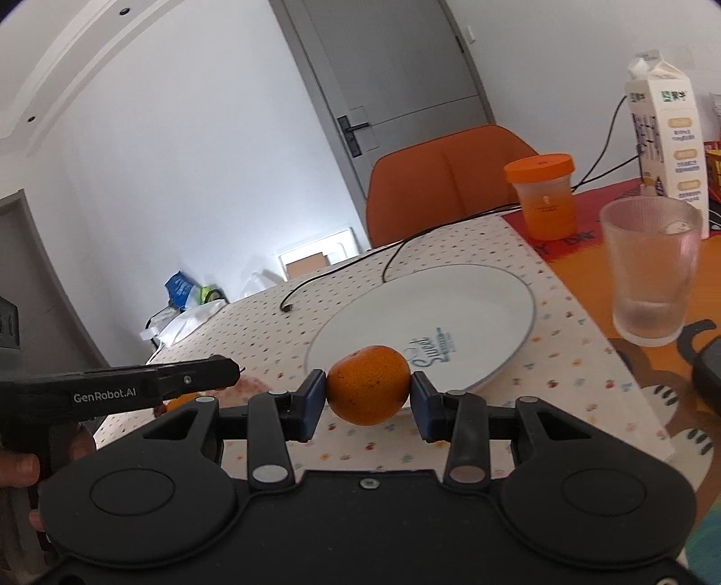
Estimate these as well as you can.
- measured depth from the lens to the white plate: 32.1cm.
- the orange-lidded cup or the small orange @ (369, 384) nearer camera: The small orange.
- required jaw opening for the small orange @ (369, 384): 3.5cm.
